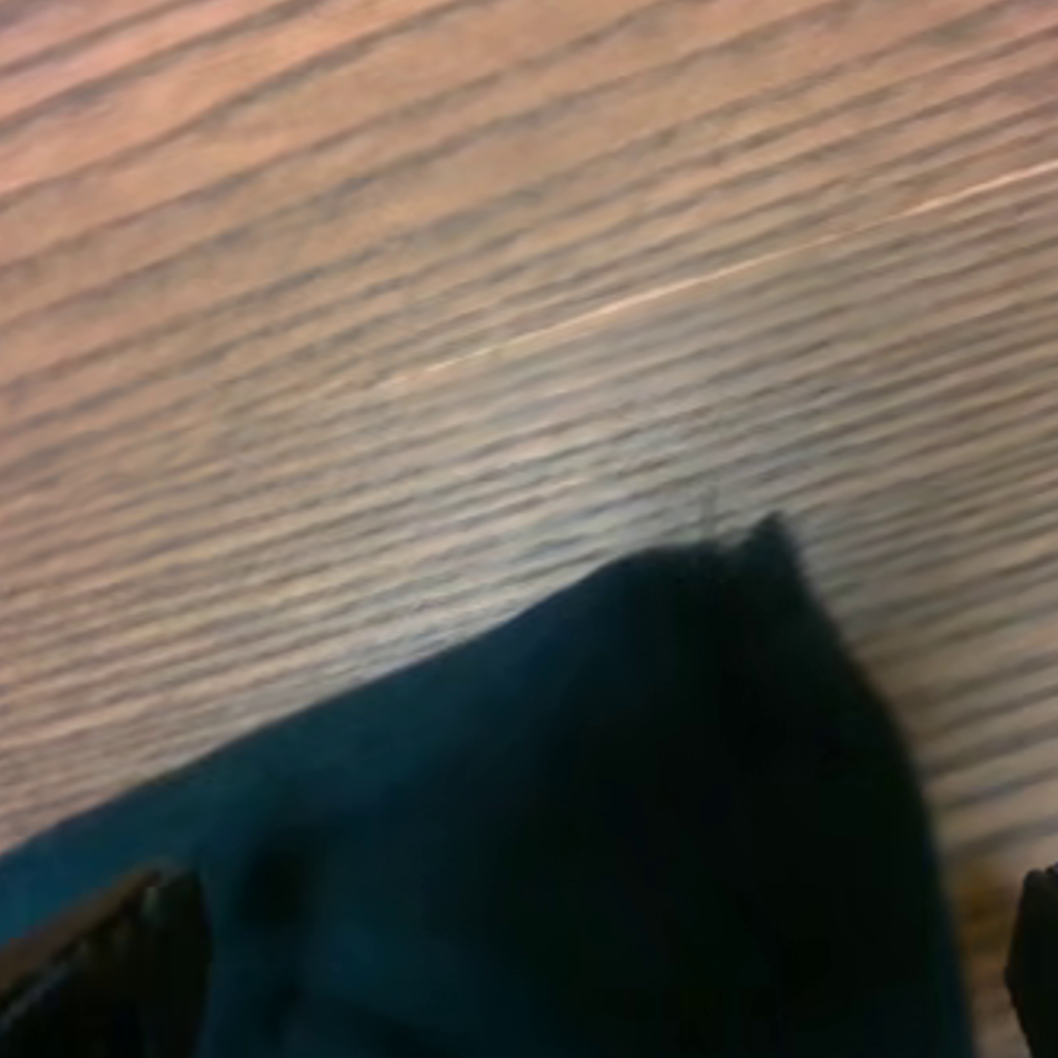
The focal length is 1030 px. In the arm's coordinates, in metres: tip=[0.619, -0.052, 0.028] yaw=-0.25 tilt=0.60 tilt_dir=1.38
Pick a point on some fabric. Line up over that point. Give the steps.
Fabric: at (565, 860)
Spot straight below the gripper: (618, 873)
Offset right in the picture ≈ -0.007 m
Offset up in the picture ≈ 0.001 m
Picture right, in the arm's axes = (cos(yaw), sin(yaw)) = (cos(-0.25), sin(-0.25)) = (0.969, -0.247)
Picture up, in the arm's axes = (-sin(yaw), cos(yaw)) = (0.247, 0.969)
Move = offset right · picture right + offset up · picture up = -0.007 · (0.969, -0.247) + 0.001 · (0.247, 0.969) = (-0.007, 0.003) m
New position = tip + move = (0.619, -0.052) + (-0.007, 0.003) = (0.612, -0.049) m
Length of the move = √((-0.007)² + 0.003²) = 0.008 m
Lined up before the move (within 0.02 m)? 0.008 < 0.02, so yes
